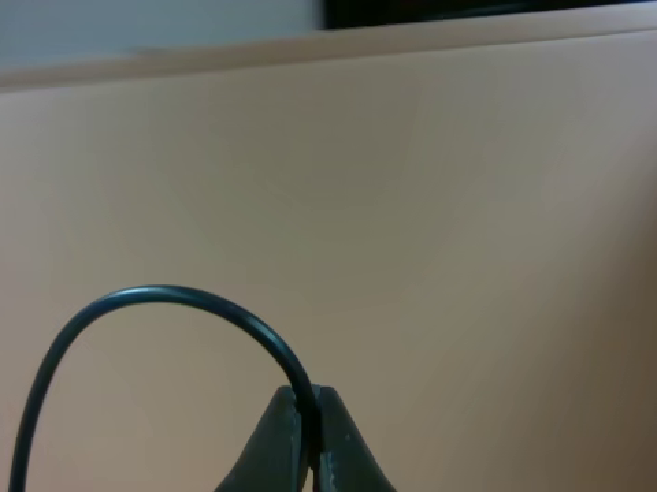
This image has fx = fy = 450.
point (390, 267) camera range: 455 mm
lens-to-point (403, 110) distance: 429 mm
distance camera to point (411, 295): 459 mm
